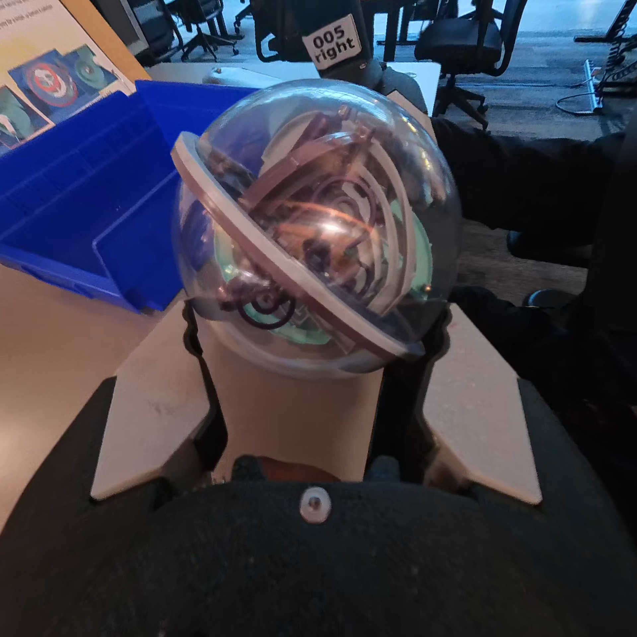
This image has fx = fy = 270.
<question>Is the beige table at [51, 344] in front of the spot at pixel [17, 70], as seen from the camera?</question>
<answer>yes</answer>
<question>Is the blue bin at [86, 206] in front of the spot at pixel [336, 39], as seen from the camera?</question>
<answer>no</answer>
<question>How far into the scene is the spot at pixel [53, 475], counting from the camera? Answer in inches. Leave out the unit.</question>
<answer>2.3</answer>
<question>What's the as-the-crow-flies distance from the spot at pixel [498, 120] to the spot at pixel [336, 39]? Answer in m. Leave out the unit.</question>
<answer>2.462</answer>
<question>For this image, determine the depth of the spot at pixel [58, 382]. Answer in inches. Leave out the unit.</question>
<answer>9.8</answer>
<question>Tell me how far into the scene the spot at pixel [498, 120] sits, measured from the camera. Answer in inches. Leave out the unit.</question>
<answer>75.7</answer>
